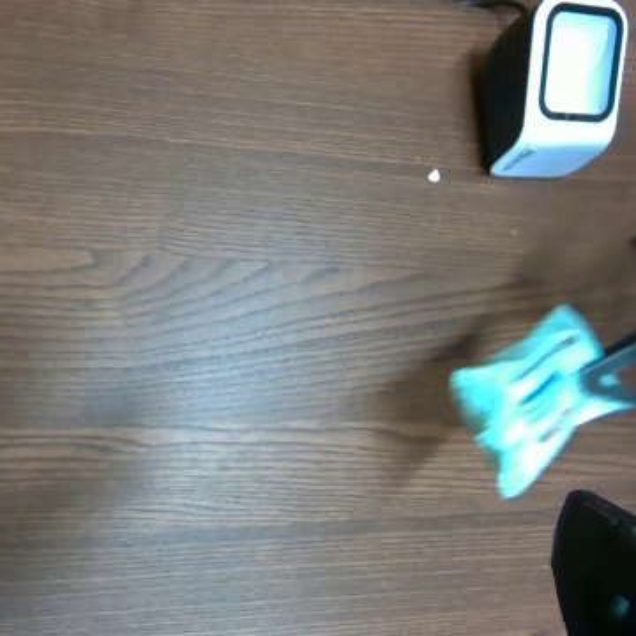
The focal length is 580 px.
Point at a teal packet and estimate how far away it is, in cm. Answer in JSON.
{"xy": [525, 400], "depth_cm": 35.5}
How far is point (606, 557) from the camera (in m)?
0.079
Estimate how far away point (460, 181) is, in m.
0.490
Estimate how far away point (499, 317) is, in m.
0.481
